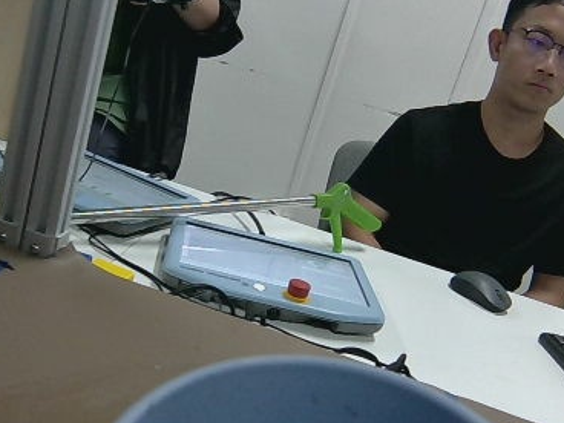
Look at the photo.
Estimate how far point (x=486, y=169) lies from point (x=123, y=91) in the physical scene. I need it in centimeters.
about 80.6 centimeters
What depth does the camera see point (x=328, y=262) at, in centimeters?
about 108.5 centimeters
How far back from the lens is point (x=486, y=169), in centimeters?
about 149.3 centimeters
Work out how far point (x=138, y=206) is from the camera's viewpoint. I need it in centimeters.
about 106.3 centimeters
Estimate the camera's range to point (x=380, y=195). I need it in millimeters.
about 1543 millimeters
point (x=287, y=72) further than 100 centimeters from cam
yes
